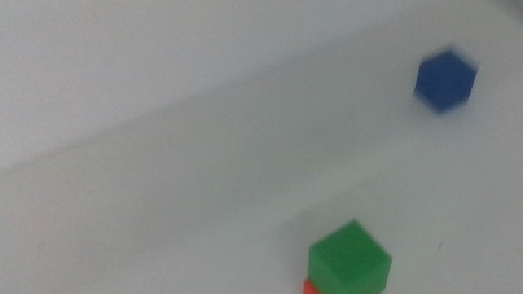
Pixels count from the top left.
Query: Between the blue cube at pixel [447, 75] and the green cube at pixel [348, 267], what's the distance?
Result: 34.0 cm
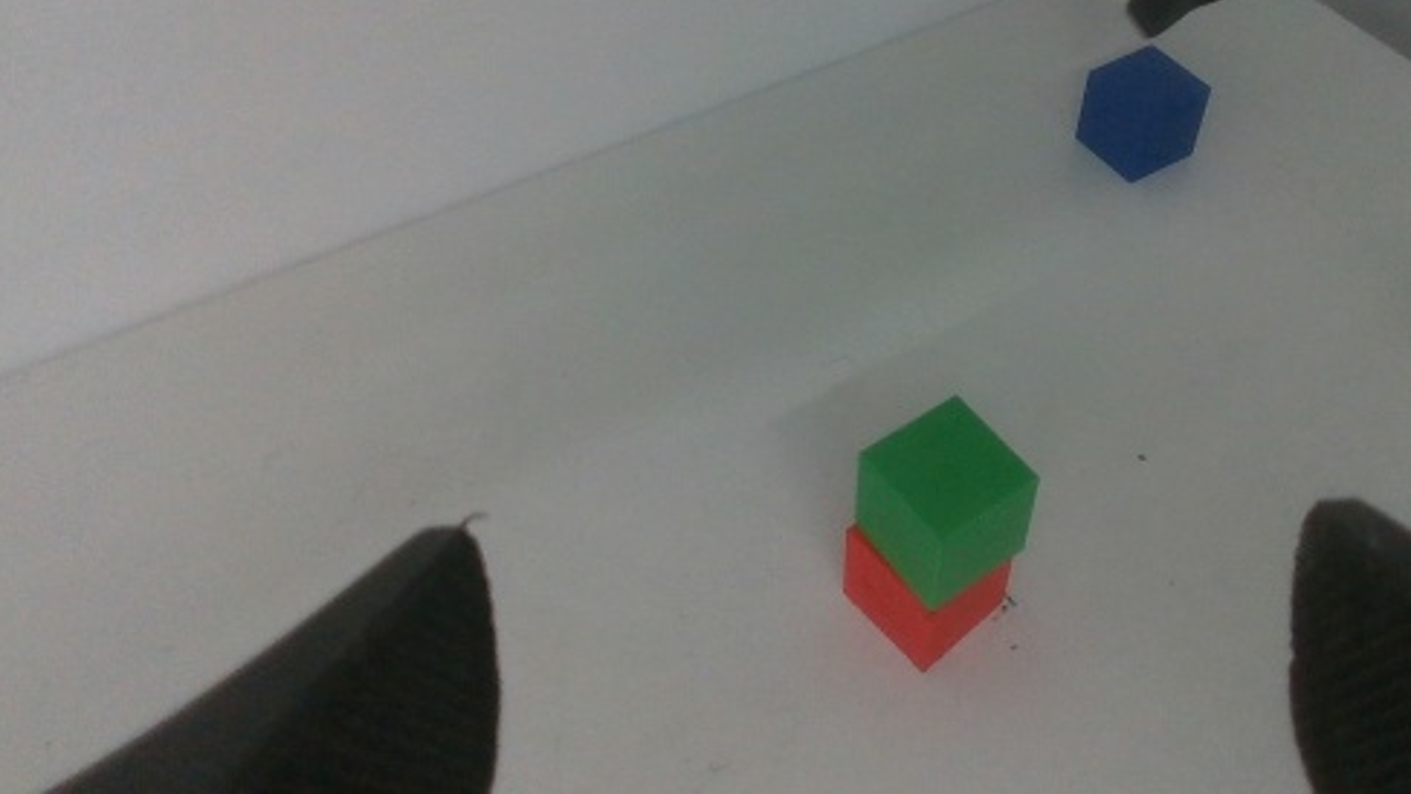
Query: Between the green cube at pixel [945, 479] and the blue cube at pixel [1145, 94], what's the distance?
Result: 33.0 cm
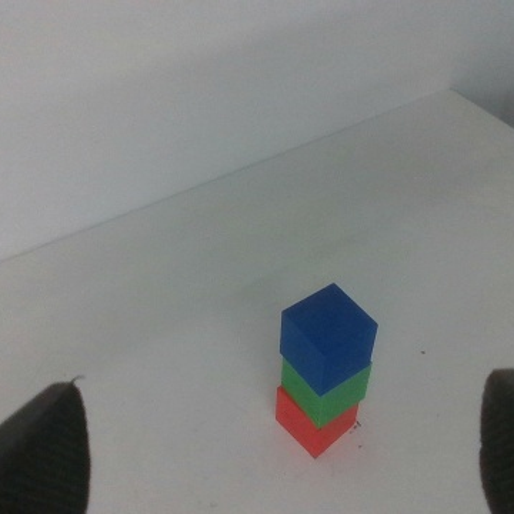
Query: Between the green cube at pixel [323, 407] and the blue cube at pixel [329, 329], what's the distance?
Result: 7.3 cm
